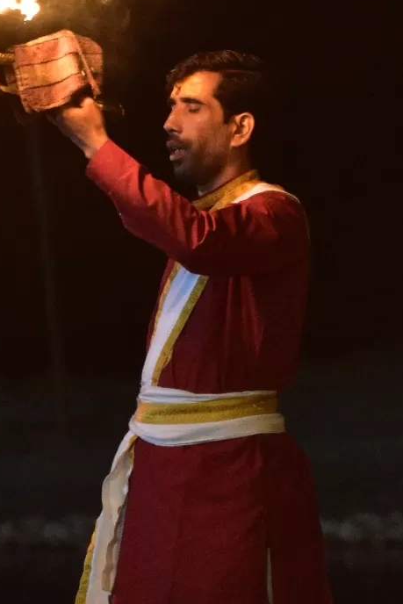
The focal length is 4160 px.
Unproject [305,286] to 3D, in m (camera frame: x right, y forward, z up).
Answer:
(0.18, 7.20, 0.03)

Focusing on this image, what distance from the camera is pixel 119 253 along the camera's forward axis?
42395mm

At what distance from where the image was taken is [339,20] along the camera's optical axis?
3660 cm

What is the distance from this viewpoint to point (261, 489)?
6855 millimetres

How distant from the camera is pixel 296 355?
708cm

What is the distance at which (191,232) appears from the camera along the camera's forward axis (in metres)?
6.46

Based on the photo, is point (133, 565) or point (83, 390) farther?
point (83, 390)

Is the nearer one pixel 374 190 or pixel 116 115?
pixel 116 115

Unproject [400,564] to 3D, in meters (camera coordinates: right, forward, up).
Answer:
(2.16, 45.04, -2.85)

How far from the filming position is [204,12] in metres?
32.5

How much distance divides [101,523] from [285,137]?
32.1m

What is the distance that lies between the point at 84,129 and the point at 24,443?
38.0 metres

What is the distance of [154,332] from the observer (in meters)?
7.09

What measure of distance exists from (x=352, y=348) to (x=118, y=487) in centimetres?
3375

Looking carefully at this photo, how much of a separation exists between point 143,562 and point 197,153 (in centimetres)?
69

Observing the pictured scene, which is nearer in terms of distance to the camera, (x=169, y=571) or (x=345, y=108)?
(x=169, y=571)

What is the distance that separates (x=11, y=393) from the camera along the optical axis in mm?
43782

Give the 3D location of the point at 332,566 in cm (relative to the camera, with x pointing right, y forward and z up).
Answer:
(147, 4689, -298)

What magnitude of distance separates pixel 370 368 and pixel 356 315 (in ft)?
3.37

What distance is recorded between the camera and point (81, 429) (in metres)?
43.6

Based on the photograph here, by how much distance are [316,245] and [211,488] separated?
33571 millimetres
